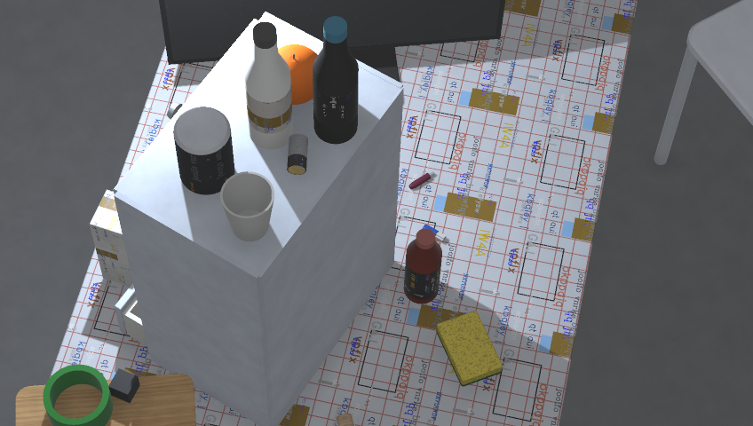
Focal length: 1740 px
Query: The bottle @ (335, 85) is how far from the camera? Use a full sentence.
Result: Along the camera's viewing axis, the bottle @ (335, 85) is 2.25 m out.
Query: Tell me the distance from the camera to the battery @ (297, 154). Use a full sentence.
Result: From where the picture was taken, the battery @ (297, 154) is about 2.33 m away.
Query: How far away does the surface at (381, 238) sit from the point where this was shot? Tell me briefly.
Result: The depth of the surface at (381, 238) is 2.71 m.
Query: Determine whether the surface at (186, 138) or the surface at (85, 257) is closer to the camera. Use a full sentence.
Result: Measured from the camera, the closer of the surface at (186, 138) and the surface at (85, 257) is the surface at (186, 138).
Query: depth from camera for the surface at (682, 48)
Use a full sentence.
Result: The z-distance from the camera to the surface at (682, 48) is 3.97 m.
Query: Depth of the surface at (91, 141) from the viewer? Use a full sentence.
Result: From the viewpoint of this photo, the surface at (91, 141) is 3.81 m away.
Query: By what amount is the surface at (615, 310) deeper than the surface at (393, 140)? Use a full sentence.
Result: From the camera, the surface at (615, 310) is more distant than the surface at (393, 140) by 1.13 m.
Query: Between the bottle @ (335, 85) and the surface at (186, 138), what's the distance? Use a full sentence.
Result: Taking depth into account, the bottle @ (335, 85) and the surface at (186, 138) are 0.20 m apart.
